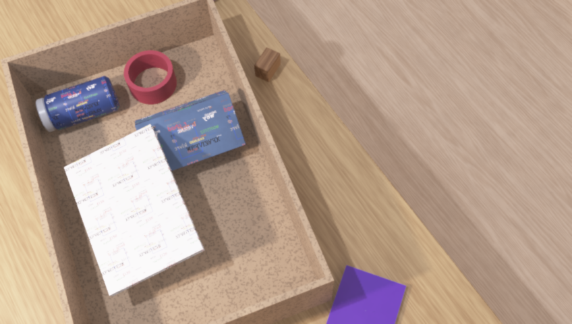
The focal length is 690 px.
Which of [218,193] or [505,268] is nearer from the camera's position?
[218,193]

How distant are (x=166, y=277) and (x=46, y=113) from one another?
1.241 ft

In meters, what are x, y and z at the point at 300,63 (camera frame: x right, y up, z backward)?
(0.045, 0.307, -2.142)

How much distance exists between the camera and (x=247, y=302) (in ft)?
3.811

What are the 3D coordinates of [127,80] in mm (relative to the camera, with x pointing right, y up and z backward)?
(-299, 154, -1303)

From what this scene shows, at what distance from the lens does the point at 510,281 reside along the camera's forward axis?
5.993ft

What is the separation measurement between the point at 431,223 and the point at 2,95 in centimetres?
114.4

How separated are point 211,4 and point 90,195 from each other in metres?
0.419

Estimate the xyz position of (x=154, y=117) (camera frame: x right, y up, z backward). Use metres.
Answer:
(-0.233, 0.079, -1.216)

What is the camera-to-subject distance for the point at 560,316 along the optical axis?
1784mm

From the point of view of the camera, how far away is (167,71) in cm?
136.4

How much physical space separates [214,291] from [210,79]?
16.71 inches

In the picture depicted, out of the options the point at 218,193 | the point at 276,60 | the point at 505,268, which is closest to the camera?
the point at 218,193

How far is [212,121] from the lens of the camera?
47.96 inches

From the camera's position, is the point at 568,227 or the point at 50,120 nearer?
the point at 50,120

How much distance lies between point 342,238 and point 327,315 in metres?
0.138

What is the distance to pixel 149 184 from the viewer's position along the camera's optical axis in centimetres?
115.1

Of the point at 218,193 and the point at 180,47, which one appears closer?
the point at 218,193

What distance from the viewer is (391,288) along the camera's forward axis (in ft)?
3.806

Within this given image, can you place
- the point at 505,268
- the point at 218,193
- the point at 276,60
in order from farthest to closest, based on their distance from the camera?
the point at 505,268 → the point at 276,60 → the point at 218,193

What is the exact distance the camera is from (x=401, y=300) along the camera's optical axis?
115.1 centimetres

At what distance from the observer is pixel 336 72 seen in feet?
6.967

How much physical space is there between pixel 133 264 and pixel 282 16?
1.300 meters
